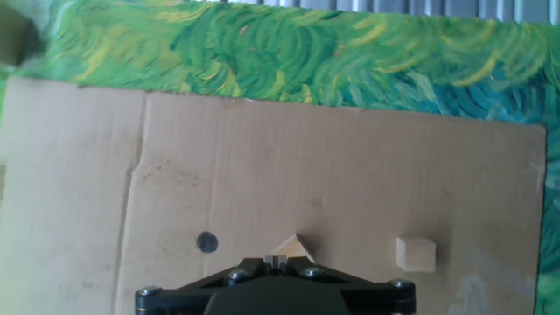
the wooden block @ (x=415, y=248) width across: 37 mm
